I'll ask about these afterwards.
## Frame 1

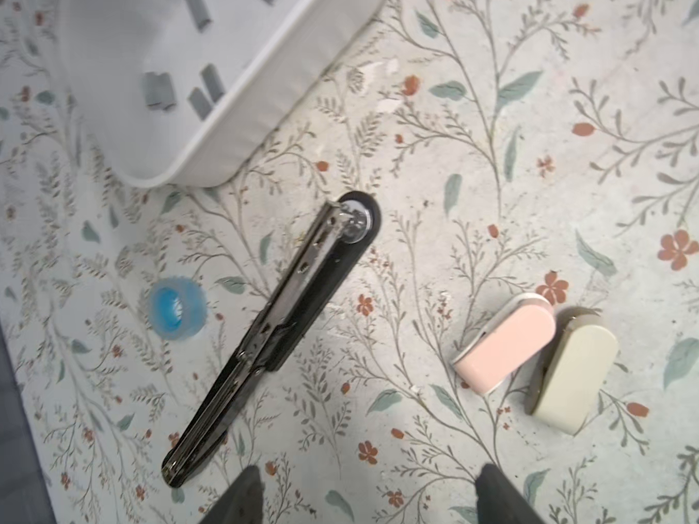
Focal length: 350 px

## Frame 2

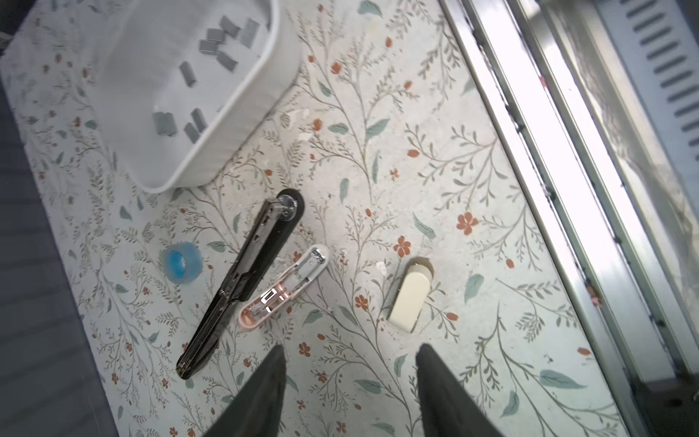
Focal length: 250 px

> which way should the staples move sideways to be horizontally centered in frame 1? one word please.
Right.
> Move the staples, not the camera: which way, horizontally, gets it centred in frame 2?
Right.
